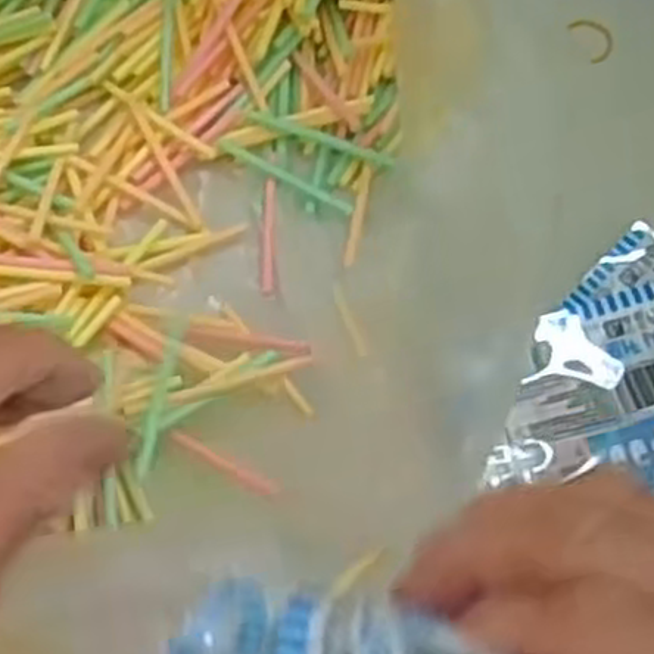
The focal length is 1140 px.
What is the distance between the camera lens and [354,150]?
1.412 ft

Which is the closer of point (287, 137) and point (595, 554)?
point (595, 554)

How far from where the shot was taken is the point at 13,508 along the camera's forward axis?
0.832ft

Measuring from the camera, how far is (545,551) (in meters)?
0.236

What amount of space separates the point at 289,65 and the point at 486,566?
0.258 meters

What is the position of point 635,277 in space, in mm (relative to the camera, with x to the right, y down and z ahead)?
(110, -18, 408)

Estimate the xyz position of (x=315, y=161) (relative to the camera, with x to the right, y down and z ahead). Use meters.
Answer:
(-0.004, -0.063, 0.431)

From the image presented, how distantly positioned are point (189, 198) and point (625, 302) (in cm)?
15.9

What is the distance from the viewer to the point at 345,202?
416 millimetres

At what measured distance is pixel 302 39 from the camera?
0.450 metres

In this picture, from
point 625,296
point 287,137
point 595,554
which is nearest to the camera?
point 595,554

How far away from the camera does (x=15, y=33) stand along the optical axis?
436 millimetres

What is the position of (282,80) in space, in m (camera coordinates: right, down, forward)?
(-0.018, -0.096, 0.445)

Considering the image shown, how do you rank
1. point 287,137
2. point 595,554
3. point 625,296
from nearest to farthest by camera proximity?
1. point 595,554
2. point 625,296
3. point 287,137

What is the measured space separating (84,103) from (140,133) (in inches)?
1.16

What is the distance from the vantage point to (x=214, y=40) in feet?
1.440

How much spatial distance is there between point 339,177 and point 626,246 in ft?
0.353

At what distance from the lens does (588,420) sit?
0.369 m

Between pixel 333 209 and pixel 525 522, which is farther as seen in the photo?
pixel 333 209

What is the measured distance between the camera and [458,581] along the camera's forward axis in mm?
247

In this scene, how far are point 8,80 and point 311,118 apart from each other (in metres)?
0.118

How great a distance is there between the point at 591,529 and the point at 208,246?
0.215 metres

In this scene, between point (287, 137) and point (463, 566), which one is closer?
point (463, 566)
